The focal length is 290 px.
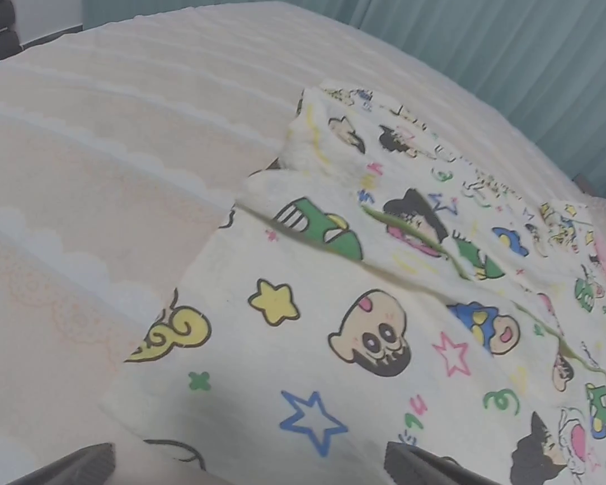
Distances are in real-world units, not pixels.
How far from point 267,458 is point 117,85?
0.292 metres

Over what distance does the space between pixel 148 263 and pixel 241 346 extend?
0.054 meters

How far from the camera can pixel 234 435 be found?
78 mm

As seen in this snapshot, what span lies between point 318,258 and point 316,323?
0.118ft

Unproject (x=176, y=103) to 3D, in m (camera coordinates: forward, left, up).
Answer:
(0.214, 0.095, 0.115)

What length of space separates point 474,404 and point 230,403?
0.405 feet

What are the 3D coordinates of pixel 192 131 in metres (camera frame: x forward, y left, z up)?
(0.193, 0.074, 0.081)

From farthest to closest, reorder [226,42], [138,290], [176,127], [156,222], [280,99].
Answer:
[226,42] → [280,99] → [176,127] → [156,222] → [138,290]

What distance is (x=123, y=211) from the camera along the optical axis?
0.127m

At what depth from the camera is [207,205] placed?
14.7 centimetres

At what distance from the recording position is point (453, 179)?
28.9cm

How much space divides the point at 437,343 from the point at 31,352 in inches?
7.20

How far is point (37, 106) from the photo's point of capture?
167 mm

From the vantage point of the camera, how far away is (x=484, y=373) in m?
0.139

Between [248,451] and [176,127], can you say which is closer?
[248,451]

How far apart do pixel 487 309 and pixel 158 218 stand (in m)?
0.198

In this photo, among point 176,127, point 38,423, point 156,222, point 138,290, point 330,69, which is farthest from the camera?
point 330,69

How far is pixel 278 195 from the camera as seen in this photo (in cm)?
15.0

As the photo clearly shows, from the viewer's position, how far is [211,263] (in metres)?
0.121

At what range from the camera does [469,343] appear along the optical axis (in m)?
0.148

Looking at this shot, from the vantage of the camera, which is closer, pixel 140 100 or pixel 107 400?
pixel 107 400

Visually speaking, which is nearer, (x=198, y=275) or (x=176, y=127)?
(x=198, y=275)

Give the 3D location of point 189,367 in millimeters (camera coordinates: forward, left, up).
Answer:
(88, 39, -42)
